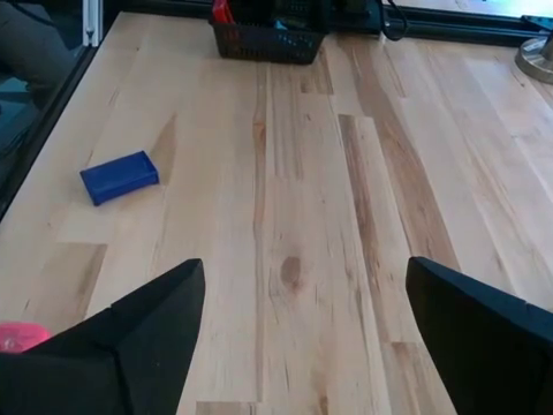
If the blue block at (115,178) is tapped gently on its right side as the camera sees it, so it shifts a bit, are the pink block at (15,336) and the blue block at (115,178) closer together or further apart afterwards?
closer together
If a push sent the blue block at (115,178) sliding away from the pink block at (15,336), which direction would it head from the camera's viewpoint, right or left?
right
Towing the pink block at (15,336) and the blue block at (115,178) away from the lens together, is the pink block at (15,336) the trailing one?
yes
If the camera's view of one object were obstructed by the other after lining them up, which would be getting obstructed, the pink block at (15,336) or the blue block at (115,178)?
the blue block
